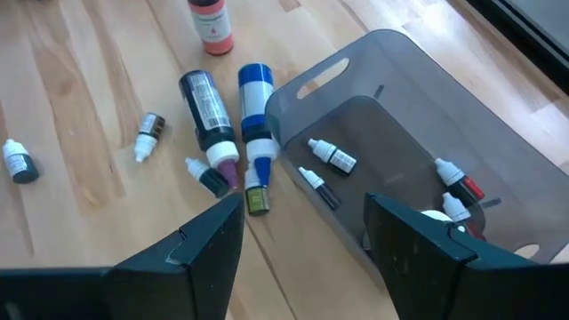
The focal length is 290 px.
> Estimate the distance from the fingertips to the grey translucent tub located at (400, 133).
Approx. 217 millimetres
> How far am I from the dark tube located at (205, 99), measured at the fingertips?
Approx. 195 millimetres
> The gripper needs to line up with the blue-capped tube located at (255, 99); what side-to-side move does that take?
Left 37 millimetres
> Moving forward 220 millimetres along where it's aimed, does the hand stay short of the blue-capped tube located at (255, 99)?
No
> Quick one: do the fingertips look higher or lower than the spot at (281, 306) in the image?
Higher
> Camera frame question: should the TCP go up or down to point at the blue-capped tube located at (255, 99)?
Up
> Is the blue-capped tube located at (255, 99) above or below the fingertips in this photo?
Above
